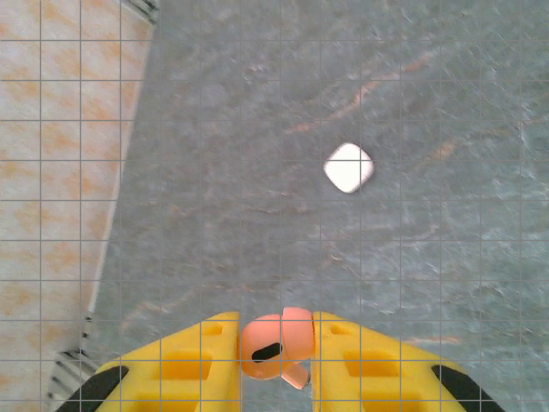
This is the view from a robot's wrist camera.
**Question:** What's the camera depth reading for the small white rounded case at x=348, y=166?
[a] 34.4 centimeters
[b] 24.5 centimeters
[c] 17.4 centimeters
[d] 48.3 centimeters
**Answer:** a

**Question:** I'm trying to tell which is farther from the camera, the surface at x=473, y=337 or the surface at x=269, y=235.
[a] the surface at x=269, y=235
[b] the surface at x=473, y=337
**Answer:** a

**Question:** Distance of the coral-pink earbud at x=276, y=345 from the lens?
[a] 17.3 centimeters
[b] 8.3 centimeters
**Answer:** b

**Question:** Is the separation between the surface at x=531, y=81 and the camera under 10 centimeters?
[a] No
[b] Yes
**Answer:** a

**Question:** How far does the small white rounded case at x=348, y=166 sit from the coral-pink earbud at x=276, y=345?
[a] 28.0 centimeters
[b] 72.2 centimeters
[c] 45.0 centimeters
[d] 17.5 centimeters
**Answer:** a

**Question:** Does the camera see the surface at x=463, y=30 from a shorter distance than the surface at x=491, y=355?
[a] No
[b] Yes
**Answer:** a

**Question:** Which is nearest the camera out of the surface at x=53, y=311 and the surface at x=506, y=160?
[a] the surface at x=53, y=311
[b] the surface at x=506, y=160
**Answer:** b

